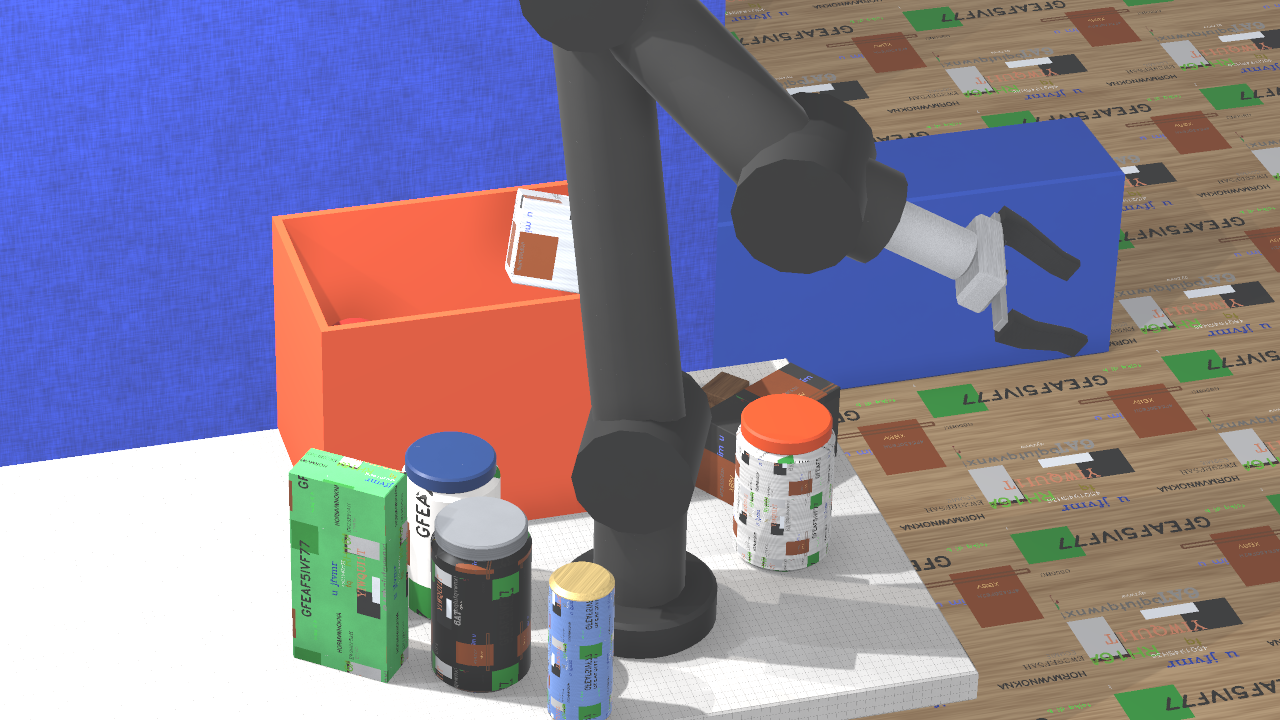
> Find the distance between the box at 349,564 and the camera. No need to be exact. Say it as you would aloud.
eleven feet
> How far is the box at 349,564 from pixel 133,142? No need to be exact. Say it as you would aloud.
two feet
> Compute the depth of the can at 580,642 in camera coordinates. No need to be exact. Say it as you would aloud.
eleven feet
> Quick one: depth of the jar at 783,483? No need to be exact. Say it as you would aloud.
twelve feet
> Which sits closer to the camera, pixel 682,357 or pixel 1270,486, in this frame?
pixel 682,357
